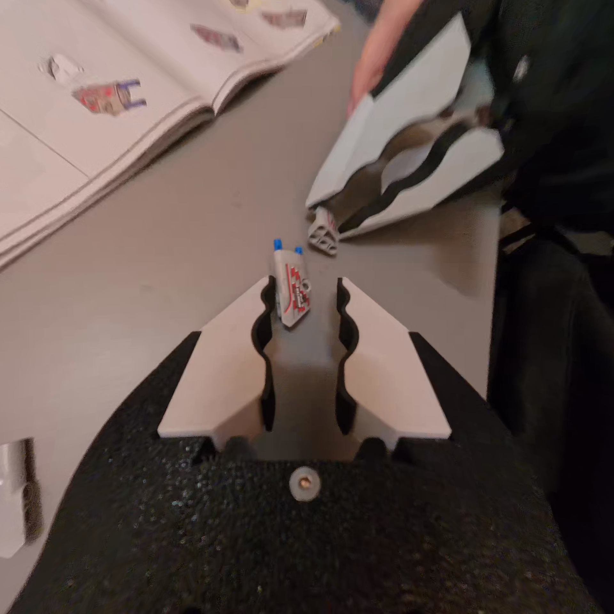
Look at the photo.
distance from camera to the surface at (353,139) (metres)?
About 0.137 m
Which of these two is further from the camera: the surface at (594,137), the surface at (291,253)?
The surface at (594,137)
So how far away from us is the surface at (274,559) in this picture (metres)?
About 0.041 m
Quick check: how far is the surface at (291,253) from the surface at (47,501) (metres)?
About 0.159 m
